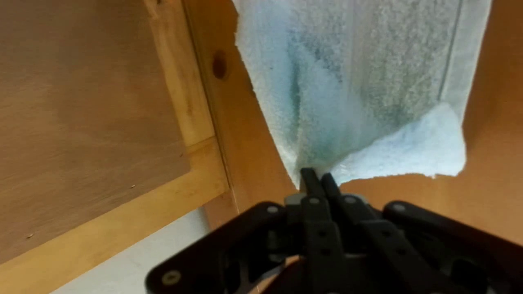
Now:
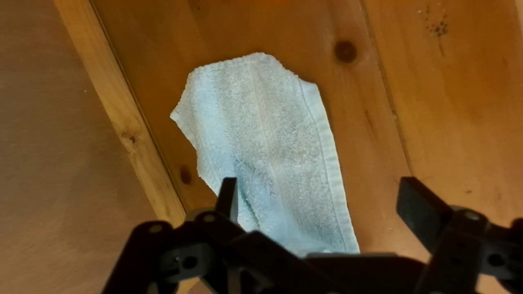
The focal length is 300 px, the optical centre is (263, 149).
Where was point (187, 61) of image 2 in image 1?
out of view
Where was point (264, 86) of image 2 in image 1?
out of view
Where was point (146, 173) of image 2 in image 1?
[169, 51]
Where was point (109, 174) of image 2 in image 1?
[119, 39]
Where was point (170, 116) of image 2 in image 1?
out of view
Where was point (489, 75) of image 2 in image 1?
out of view
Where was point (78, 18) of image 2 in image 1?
out of view
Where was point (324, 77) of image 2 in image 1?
out of view
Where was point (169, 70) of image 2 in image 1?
out of view
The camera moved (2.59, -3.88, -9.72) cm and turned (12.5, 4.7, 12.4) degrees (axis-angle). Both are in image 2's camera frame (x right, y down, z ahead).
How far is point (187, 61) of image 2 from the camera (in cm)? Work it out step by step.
Match in image 1: out of view, so can't triangulate
Depth by eye ≈ 32.8 cm
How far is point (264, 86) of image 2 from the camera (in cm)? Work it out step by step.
Match in image 1: out of view, so can't triangulate
Depth by eye ≈ 28.0 cm
